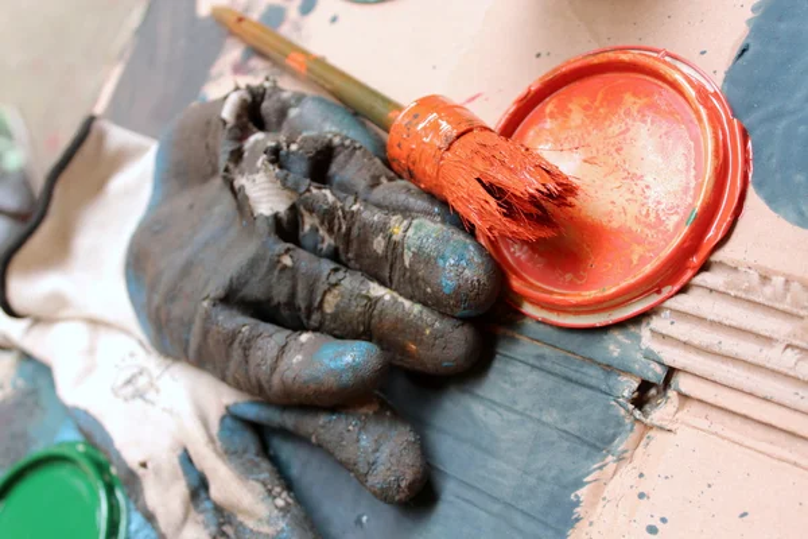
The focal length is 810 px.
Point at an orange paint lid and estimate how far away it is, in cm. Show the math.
Location: (626, 185)
Edges: (573, 325), (672, 55)
Apparent size = sqrt((672 - 573)^2 + (325 - 55)^2) = 288 px
Actual size ≈ 9.5 cm
Depth = focal length * actual size / apparent size = 810 * 9.5 / 288 = 26.7 cm
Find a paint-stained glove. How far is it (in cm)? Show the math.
Location: (299, 258)
Edges: (154, 193), (480, 344)
Apparent size = sqrt((480 - 154)^2 + (344 - 193)^2) = 359 px
Actual size ≈ 13.0 cm
Depth = focal length * actual size / apparent size = 810 * 13.0 / 359 = 29.3 cm
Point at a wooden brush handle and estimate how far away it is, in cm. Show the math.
Location: (311, 68)
Edges: (213, 8), (396, 117)
Apparent size = sqrt((396 - 213)^2 + (117 - 8)^2) = 213 px
Actual size ≈ 9.3 cm
Depth = focal length * actual size / apparent size = 810 * 9.3 / 213 = 35.4 cm
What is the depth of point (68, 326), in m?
0.384
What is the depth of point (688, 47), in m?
0.273
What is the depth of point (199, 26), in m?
0.444
